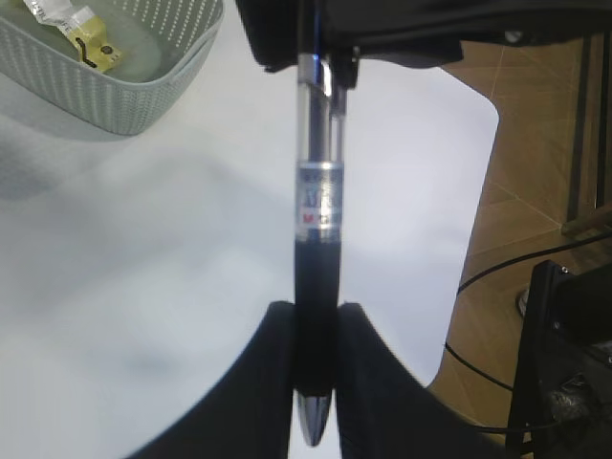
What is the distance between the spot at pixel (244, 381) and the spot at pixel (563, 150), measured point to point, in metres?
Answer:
The distance is about 2.445 m.
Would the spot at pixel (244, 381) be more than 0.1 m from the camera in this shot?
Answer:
no
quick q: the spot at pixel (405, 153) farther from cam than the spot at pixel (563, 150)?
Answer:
no
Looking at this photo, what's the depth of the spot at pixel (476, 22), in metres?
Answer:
Maybe 0.094 m.
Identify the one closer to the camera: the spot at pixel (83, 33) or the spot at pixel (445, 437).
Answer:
The spot at pixel (445, 437) is closest.
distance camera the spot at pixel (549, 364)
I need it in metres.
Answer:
About 0.497 m.
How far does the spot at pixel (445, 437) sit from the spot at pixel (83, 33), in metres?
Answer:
~0.495 m
